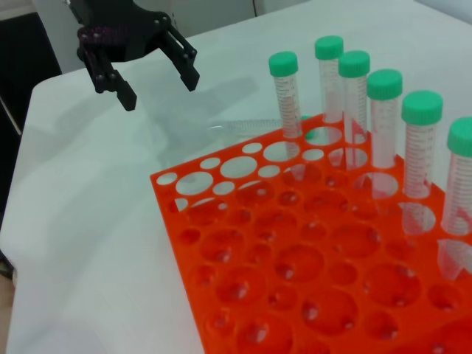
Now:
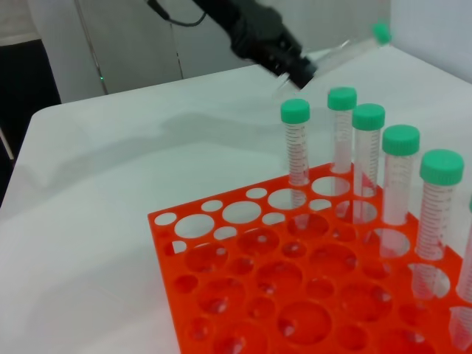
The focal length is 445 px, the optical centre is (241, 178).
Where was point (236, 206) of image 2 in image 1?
[233, 161]
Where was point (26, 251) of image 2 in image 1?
[41, 219]
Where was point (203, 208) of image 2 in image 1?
[201, 166]
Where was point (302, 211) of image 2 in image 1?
[296, 162]
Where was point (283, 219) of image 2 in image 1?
[278, 171]
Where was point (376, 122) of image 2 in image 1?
[361, 69]
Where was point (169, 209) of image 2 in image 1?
[170, 169]
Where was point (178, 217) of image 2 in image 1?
[179, 176]
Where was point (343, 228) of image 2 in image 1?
[337, 176]
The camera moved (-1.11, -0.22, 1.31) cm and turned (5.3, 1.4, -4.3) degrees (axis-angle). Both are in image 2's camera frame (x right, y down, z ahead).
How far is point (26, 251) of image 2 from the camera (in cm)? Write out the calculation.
In image 1: (41, 219)
Lens distortion: small
Without the rotation = (41, 219) rotated by (-5.3, -1.4, 4.3) degrees = (21, 246)
Disparity in x = 21 − 26 = -5 px, too small to triangulate
Estimated depth ≈ 41.7 cm
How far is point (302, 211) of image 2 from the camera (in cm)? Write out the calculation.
In image 1: (296, 162)
Lens distortion: small
Without the rotation = (296, 162) rotated by (-5.3, -1.4, 4.3) degrees = (285, 207)
Disparity in x = 285 − 302 = -17 px
Pixels from centre = 285 − 241 = 44 px
Depth = (focal length × move right − pixels from centre × move ahead) ÷ disparity = (445 × (-1.11) − 44 × 1.31) ÷ (-17) = (-493.95 − 57.64) ÷ (-17) = -551.59 ÷ (-17) = 32.4 cm
